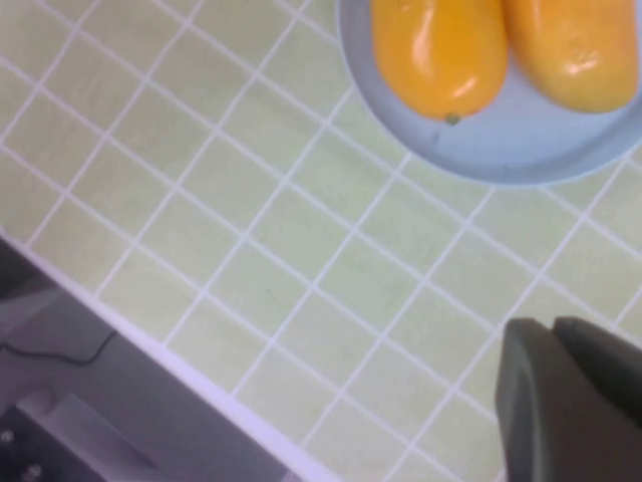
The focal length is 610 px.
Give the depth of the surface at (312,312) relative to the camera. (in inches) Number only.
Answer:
13.8
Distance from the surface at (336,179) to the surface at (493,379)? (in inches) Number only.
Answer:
5.7
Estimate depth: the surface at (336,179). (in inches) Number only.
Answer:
13.7
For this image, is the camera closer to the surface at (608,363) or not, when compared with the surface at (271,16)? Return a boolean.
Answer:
True
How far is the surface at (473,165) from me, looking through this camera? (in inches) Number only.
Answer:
13.4
